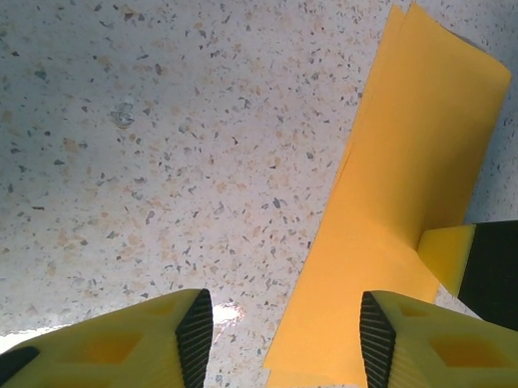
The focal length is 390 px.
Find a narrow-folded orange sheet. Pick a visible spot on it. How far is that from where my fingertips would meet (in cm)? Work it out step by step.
Where the fingertips would meet: pixel (285, 308), depth ~ 9.3 cm
Narrow-folded orange sheet: pixel (434, 91), depth ~ 22.1 cm
Forward = object depth - fingertip depth = 22.1 - 9.3 = 12.8 cm
Right of the fingertips ~ 8.7 cm
Down from the fingertips ~ -7.7 cm
Straight-line distance = sqrt(forward**2 + right**2 + down**2) = sqrt(12.8**2 + 8.7**2 + (-7.7)**2) = 17.3 cm
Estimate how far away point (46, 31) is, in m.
0.113
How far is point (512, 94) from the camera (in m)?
0.273
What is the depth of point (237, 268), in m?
0.163
